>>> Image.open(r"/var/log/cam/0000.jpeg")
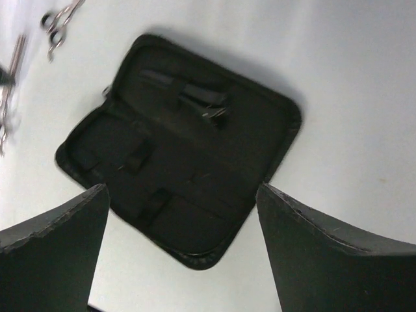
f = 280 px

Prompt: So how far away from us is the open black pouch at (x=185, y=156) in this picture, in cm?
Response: 29.6 centimeters

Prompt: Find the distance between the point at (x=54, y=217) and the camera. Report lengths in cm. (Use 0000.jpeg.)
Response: 9.0 centimeters

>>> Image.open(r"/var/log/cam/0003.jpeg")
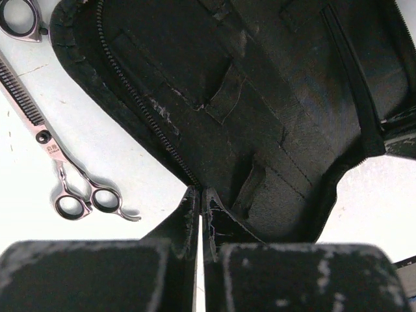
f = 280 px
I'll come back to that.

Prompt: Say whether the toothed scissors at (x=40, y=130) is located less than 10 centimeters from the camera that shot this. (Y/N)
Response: N

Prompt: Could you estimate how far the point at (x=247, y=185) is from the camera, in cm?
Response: 19.3 centimeters

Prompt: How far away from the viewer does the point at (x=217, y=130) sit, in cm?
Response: 18.1 centimeters

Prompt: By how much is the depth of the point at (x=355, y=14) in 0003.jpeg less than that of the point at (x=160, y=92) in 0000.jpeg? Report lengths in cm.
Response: 11.7 centimeters

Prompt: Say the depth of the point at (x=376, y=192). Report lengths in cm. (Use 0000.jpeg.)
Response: 26.1 centimeters

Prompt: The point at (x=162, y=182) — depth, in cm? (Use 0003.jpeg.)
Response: 23.2 centimeters

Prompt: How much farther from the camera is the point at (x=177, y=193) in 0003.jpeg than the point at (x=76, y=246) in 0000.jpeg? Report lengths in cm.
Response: 13.9 centimeters

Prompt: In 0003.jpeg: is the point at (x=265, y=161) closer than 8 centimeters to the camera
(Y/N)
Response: N

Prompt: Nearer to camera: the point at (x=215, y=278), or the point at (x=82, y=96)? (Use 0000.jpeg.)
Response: the point at (x=215, y=278)

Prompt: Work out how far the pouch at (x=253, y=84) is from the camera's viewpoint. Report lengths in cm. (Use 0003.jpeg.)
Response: 19.0 centimeters

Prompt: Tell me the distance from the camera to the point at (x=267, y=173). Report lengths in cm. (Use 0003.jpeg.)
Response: 20.5 centimeters

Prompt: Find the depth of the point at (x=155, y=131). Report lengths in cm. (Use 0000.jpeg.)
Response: 30.8 centimeters

